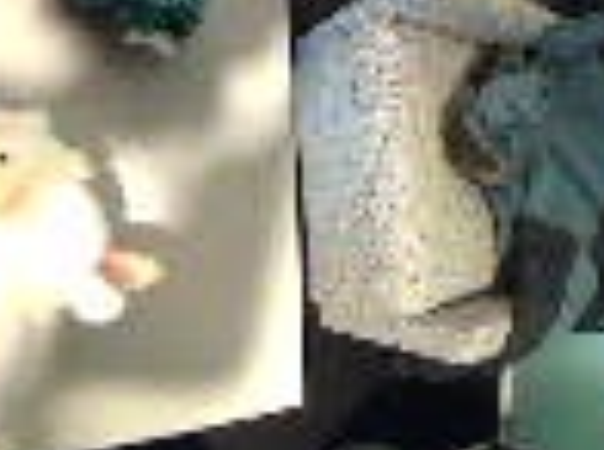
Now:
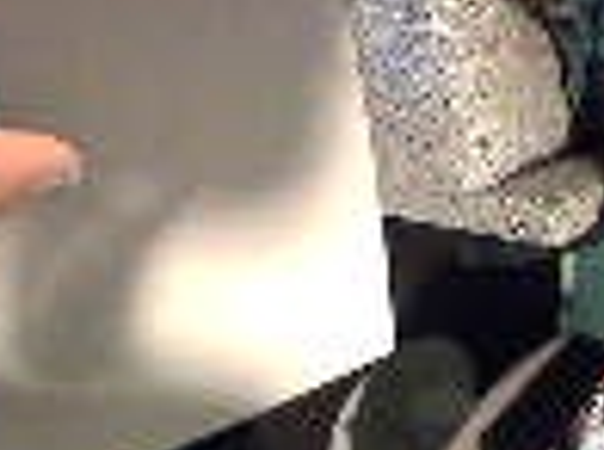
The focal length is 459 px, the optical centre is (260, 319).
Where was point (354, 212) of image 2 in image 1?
[284, 317]
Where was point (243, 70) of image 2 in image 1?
[233, 234]
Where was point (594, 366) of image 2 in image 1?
out of view
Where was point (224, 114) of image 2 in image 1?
[221, 255]
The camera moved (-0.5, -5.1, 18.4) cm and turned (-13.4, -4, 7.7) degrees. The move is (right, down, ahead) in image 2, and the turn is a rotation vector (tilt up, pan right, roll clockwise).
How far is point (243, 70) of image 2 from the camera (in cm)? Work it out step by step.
Same point in image 1: (233, 234)
Lens distortion: too large to triangulate
Depth ≈ 19.8 cm
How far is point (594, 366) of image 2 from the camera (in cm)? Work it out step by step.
Same point in image 1: out of view, so can't triangulate
Depth ≈ 80.5 cm
